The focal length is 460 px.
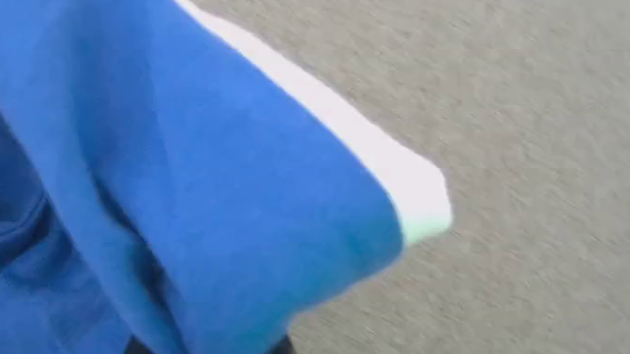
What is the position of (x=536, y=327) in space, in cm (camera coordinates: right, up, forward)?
(9.9, -6.9, 23.0)

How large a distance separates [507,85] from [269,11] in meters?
0.13

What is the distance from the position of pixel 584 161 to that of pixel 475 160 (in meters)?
0.07

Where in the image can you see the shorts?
(63, 149)

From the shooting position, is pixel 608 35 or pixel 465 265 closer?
pixel 465 265

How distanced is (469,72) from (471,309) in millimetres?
121

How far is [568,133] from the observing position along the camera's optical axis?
274mm

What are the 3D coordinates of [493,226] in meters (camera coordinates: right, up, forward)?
(0.082, -0.024, 0.237)

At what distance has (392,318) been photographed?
20.8cm

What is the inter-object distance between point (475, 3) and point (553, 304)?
0.538ft

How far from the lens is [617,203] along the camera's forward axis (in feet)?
0.89

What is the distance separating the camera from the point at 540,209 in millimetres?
250

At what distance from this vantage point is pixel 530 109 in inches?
10.63

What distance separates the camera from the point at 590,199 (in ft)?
0.87

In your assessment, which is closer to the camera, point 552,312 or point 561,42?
point 552,312

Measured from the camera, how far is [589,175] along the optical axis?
27.0 cm

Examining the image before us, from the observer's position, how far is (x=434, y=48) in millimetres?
260
